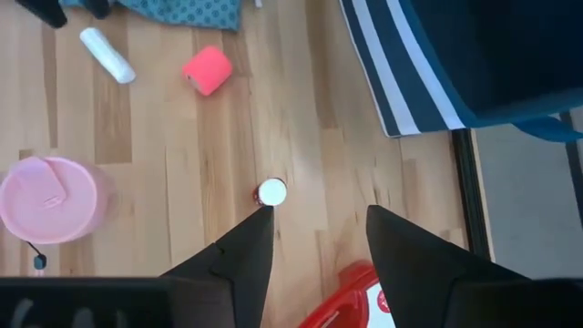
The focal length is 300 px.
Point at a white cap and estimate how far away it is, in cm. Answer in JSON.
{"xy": [271, 192], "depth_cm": 31.9}
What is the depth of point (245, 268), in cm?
6.5
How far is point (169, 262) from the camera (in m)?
0.39
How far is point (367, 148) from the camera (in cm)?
44.9
